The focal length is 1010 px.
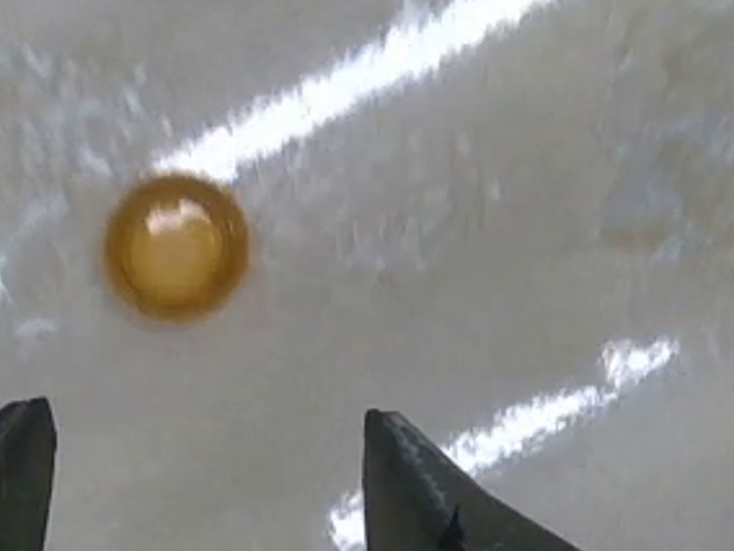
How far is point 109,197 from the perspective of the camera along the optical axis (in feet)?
0.90

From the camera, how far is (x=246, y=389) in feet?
0.93

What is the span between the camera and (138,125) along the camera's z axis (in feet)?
0.91

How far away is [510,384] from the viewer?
299 millimetres

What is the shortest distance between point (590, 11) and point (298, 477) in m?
0.16

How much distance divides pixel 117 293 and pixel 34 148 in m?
0.05

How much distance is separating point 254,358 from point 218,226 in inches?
1.52

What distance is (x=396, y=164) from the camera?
292 millimetres

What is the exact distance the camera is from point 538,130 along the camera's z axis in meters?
0.30

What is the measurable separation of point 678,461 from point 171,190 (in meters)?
0.17

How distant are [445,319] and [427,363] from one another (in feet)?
0.04

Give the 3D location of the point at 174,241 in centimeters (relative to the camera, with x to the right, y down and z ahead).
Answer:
(-5.4, -0.9, 27.7)

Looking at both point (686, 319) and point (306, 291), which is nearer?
point (306, 291)

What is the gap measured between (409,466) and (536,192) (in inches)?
7.71

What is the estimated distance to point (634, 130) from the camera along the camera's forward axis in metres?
0.31

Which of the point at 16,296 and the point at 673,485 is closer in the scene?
the point at 16,296

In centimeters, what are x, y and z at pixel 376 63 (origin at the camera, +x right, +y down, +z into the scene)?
(0.2, -6.1, 29.0)

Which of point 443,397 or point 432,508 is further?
point 443,397

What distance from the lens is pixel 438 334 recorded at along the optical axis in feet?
0.97

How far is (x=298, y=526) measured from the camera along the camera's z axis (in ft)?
0.94

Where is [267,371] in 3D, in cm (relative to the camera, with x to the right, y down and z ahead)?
(-2.9, 2.7, 28.4)

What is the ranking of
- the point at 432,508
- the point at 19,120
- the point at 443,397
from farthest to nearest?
the point at 443,397 > the point at 19,120 > the point at 432,508

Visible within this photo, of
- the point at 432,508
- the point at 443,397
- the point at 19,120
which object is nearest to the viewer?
the point at 432,508
